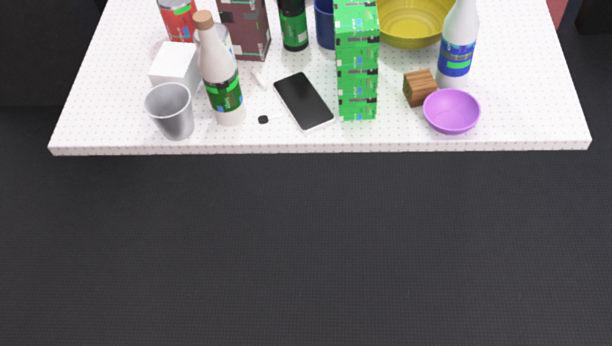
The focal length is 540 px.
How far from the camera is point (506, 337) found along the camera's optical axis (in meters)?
1.55

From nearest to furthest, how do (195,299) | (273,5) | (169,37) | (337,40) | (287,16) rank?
(337,40)
(287,16)
(169,37)
(273,5)
(195,299)

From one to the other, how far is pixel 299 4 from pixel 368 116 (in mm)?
255

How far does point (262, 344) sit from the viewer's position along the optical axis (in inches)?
62.92

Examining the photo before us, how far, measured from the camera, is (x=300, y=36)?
1.08 m

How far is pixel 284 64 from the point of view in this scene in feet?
3.58

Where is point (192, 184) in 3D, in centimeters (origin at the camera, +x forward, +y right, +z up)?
(196.0, -41.5, -4.3)

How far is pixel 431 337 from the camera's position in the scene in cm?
156.9

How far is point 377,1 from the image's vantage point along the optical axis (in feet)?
3.66

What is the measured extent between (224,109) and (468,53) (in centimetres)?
44.0

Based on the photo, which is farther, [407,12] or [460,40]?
[407,12]

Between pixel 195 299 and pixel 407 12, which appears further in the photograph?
pixel 195 299

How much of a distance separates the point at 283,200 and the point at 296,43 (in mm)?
877

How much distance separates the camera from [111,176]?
201.4 cm

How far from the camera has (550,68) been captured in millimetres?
1026

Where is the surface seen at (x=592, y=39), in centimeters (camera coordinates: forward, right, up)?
(223.0, 119.0, 55.5)

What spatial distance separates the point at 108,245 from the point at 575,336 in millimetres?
1494
